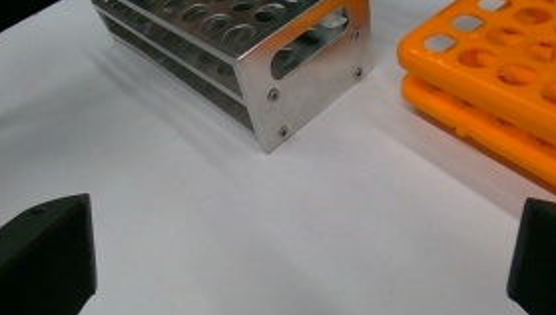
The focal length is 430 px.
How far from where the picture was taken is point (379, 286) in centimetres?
20.7

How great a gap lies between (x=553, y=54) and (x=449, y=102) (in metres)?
0.052

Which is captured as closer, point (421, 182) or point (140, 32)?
point (421, 182)

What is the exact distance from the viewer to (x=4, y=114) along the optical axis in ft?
1.248

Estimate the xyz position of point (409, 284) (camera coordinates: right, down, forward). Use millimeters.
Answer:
(62, 60, 205)

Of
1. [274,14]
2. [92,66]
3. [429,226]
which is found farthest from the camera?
[92,66]

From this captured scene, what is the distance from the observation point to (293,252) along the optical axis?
230 mm

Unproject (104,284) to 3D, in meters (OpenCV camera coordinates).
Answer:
(-0.100, 0.073, 0.240)

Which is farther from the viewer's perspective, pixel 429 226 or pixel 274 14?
pixel 274 14

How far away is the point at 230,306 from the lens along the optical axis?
0.216 metres

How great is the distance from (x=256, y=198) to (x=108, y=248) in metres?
0.095

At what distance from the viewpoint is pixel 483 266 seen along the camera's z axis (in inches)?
8.02

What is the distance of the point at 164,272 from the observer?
0.782 ft

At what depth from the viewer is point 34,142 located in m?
0.343

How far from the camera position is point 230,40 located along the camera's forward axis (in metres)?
0.244

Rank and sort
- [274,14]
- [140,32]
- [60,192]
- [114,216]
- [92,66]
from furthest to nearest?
[92,66] > [140,32] > [60,192] > [114,216] > [274,14]

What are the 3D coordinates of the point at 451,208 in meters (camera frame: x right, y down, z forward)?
(0.089, 0.027, 0.228)

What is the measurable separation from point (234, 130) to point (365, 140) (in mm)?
91

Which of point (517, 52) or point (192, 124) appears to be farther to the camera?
point (192, 124)

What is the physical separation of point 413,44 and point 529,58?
56 millimetres

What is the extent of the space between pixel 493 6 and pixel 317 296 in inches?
10.25

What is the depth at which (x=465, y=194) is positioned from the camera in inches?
9.13

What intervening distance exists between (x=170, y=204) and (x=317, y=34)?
0.141 meters
